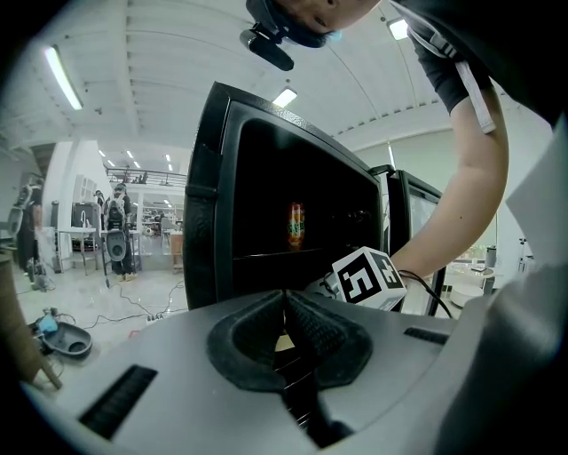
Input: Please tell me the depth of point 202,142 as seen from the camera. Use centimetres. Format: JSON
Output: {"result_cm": 8.3}
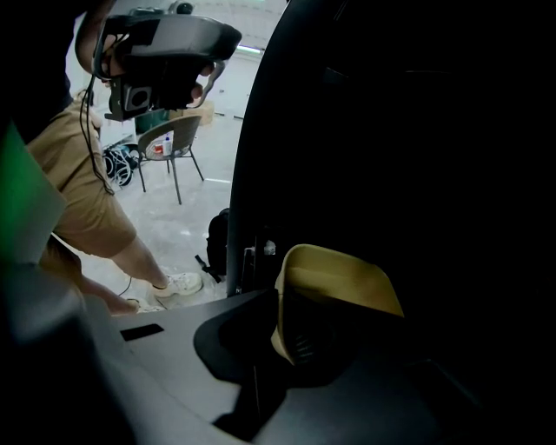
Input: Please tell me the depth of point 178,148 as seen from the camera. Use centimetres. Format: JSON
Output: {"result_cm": 87.9}
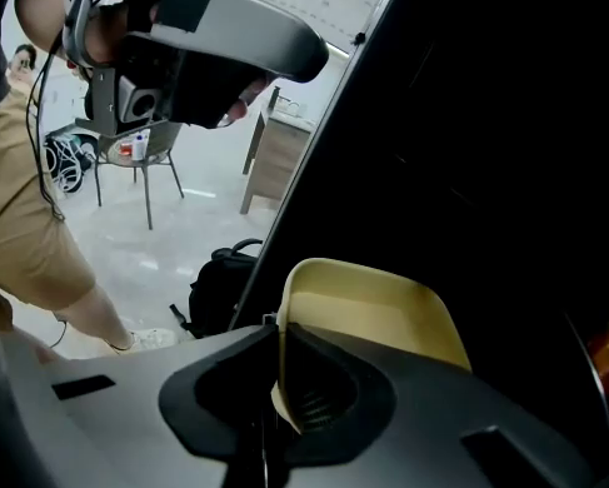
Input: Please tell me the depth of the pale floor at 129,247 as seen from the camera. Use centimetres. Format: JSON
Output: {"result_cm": 87.4}
